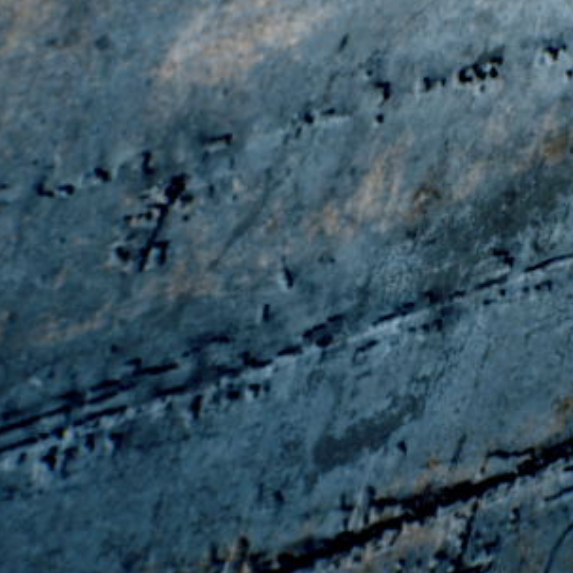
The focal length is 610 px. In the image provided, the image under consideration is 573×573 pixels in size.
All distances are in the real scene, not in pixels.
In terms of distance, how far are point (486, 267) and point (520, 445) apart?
0.79ft

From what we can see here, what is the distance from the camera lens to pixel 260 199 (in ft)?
2.45

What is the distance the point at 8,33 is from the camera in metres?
0.73

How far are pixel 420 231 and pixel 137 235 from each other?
336 millimetres

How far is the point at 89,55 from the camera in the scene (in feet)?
2.41

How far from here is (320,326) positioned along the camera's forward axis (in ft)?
2.48

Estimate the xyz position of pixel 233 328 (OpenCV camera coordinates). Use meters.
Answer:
(-0.06, 0.05, 0.75)

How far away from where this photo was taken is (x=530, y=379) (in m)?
0.76

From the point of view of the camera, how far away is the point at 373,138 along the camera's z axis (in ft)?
2.44

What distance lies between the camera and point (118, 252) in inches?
29.4

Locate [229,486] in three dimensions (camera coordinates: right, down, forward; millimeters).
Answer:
(-59, 237, 763)

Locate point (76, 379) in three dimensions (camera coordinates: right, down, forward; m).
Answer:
(-0.23, 0.10, 0.75)

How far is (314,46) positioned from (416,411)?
0.47m

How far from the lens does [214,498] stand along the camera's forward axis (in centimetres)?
76

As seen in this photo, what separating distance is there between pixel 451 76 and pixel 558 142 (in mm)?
170

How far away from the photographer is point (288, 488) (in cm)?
76

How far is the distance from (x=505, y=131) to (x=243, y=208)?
351 millimetres

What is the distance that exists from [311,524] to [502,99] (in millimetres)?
591
